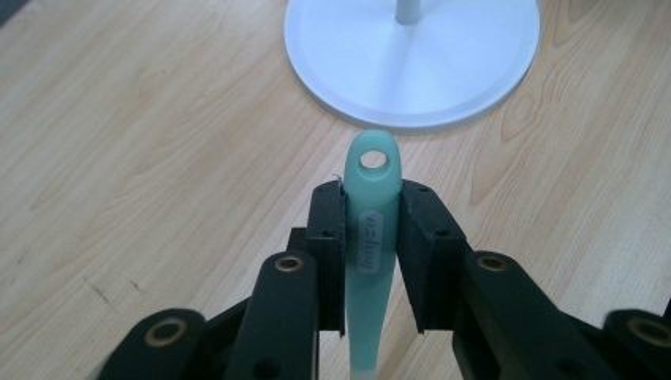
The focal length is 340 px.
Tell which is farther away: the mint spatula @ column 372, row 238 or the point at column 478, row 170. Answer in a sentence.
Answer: That would be the point at column 478, row 170.
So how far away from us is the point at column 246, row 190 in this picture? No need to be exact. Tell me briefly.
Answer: Roughly 262 mm from the viewpoint.
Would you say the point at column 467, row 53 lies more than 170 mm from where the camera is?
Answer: yep
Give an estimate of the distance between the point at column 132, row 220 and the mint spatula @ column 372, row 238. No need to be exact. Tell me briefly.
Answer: About 232 mm.
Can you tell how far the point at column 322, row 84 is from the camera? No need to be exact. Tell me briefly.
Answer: Estimated at 273 mm.
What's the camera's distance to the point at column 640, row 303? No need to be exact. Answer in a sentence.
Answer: Its depth is about 213 mm.
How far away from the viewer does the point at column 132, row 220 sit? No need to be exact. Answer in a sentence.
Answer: The depth is 264 mm.
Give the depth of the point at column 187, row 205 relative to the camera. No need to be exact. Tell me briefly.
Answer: 263 mm, roughly.
